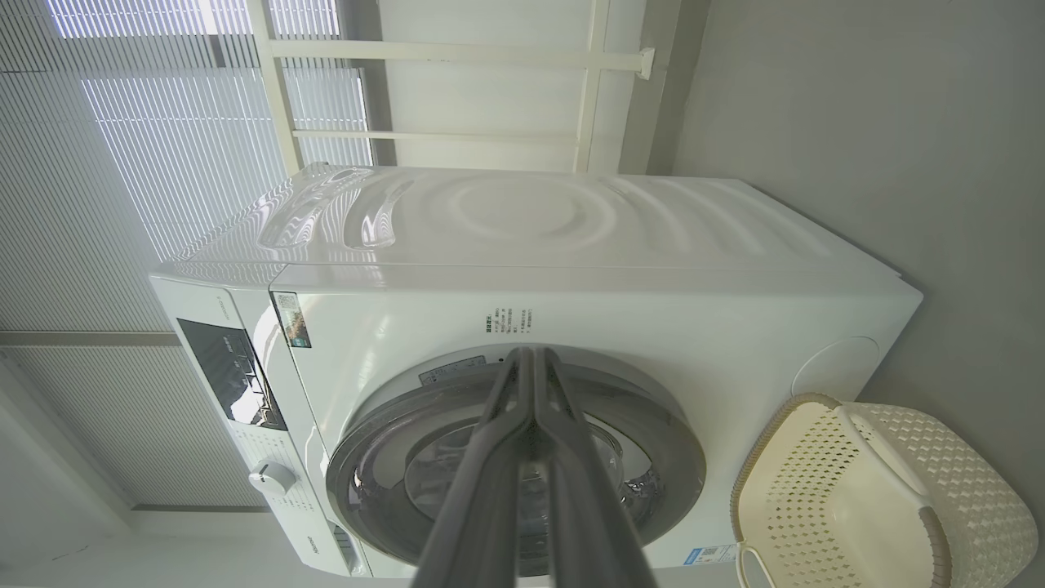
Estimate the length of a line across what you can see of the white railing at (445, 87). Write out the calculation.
True size ≈ 90.7 cm
Opposite edges: (264, 87), (598, 87)
Size in the image = 598 - 264 = 334 px
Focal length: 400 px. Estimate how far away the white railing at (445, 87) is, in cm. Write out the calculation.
Distance = focal length × true size / size in the image = 400 × 90.7 / 334 = 108.6 cm
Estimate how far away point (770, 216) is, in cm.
60.8
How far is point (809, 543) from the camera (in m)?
0.558
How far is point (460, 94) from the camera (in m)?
1.167
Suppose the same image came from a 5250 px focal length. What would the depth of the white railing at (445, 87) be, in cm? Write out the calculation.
Distance = focal length × true size / size in the image = 5250 × 90.7 / 334 = 1425.7 cm
